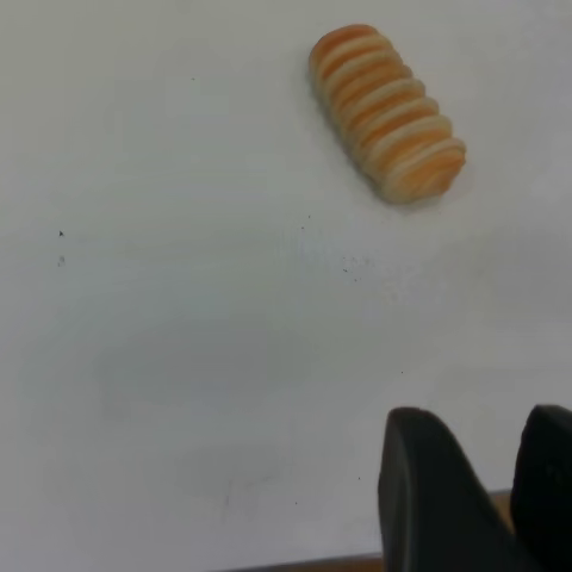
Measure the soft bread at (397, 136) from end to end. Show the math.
True size ≈ 14.3 cm
Edges: (323, 37), (441, 195)
Apparent size = √((441 − 323)² + (195 − 37)²) = 197 px
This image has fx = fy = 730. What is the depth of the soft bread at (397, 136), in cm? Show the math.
Distance from the camera = focal length × true size ÷ apparent size = 730 × 14.3 ÷ 197 = 53.0 cm
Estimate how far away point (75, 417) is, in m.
0.441
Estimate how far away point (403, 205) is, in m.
0.497
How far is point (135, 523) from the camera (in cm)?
41.2
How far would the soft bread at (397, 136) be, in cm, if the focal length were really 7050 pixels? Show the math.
Distance from the camera = focal length × true size ÷ apparent size = 7050 × 14.3 ÷ 197 = 511.8 cm
